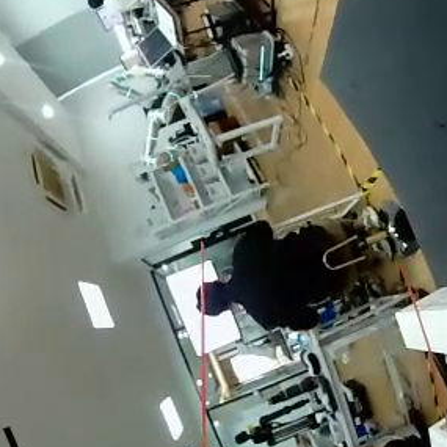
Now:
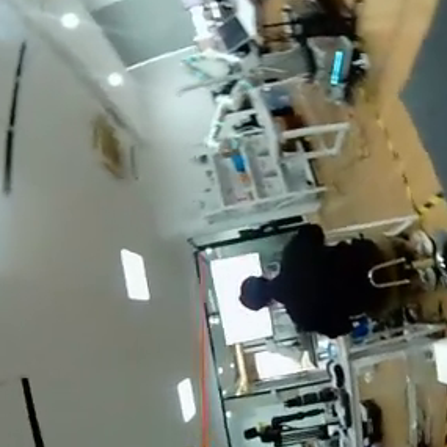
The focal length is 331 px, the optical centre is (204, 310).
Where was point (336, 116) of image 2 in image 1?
[268, 111]
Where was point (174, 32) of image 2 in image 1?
[100, 54]
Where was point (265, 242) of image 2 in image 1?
[218, 247]
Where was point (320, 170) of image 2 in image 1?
[261, 166]
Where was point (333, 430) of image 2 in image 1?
[321, 417]
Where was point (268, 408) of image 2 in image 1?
[254, 409]
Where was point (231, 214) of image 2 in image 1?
[180, 226]
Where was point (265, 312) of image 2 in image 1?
[229, 316]
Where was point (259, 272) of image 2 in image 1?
[214, 277]
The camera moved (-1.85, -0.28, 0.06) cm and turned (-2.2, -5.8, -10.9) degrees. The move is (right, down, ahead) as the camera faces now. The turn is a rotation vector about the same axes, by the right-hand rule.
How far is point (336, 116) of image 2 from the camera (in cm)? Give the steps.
Same point in image 1: (268, 111)
Lens distortion: too large to triangulate
Depth ≈ 266.9 cm
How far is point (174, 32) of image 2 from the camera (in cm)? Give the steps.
Same point in image 1: (100, 54)
Lens distortion: too large to triangulate
Depth ≈ 419.8 cm
